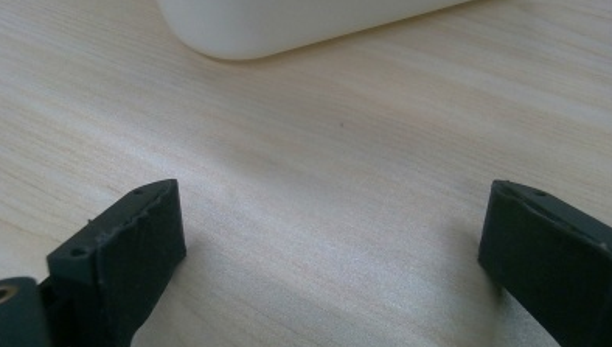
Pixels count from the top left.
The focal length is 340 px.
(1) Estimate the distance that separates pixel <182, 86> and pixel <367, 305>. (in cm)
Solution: 10.6 cm
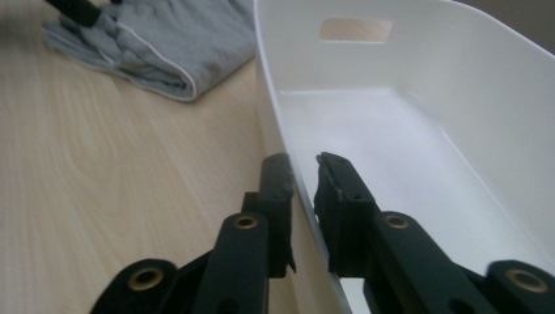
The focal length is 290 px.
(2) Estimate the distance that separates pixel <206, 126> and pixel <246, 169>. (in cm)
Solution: 5.8 cm
